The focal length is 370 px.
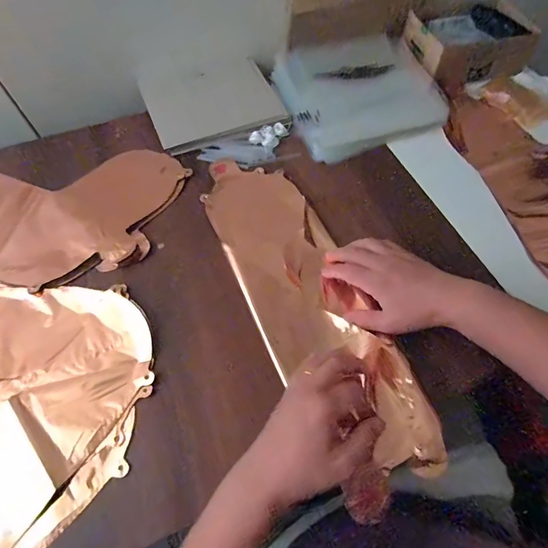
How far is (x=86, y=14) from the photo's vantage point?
56.0cm

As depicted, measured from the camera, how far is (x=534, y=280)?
0.460 meters

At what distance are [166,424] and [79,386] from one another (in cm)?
9.8

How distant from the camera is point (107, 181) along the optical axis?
53.8 centimetres

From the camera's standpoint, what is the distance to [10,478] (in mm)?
348

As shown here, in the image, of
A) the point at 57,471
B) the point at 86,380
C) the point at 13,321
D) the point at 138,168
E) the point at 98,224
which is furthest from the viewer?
the point at 138,168

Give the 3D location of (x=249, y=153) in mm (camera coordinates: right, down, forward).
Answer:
(-36, -179, 546)

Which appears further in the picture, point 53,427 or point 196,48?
point 196,48

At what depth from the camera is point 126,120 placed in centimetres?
60.0

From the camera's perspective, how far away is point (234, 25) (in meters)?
0.593

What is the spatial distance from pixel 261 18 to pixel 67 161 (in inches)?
14.90

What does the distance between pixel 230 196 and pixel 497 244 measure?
1.222 feet

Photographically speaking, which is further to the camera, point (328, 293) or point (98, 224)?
point (98, 224)

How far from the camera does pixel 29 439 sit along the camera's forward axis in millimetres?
365

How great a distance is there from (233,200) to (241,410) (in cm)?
27.4

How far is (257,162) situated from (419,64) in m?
0.323

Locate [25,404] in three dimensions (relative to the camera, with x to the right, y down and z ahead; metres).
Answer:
(-0.248, 0.130, 0.381)

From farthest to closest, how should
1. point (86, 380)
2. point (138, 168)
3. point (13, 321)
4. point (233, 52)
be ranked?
point (233, 52) → point (138, 168) → point (13, 321) → point (86, 380)

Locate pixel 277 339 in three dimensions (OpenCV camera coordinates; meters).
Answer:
(0.005, 0.071, 0.399)

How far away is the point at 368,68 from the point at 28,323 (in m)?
0.605

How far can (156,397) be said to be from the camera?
38.5 cm

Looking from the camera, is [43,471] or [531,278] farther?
[531,278]

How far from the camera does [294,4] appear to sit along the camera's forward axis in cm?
57.9
